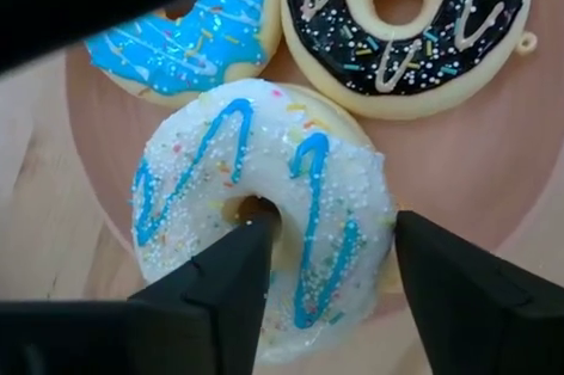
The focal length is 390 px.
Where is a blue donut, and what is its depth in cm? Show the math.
Location: (185, 41)
Edge pixels: (113, 82), (279, 12)
Size in the image = √((279 − 113)² + (82 − 12)²) = 180 px
Actual size ≈ 7.0 cm
Depth = focal length × actual size / size in the image = 390 × 7.0 / 180 = 15.2 cm
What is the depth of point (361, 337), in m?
0.166
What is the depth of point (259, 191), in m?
0.104
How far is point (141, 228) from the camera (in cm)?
11.3
